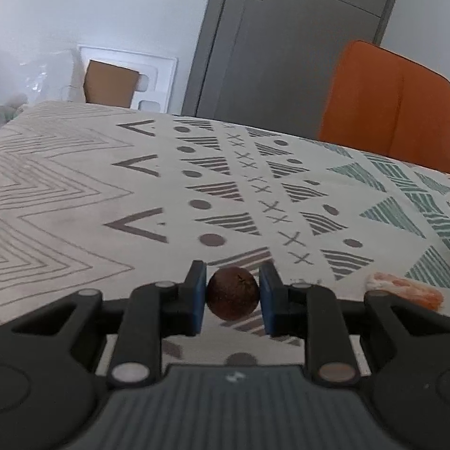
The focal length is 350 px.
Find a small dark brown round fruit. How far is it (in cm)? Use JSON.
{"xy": [231, 289], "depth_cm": 12.8}
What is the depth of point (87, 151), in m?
0.302
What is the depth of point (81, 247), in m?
0.202
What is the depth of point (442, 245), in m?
0.322
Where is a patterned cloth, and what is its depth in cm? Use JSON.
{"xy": [108, 200], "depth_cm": 25.2}
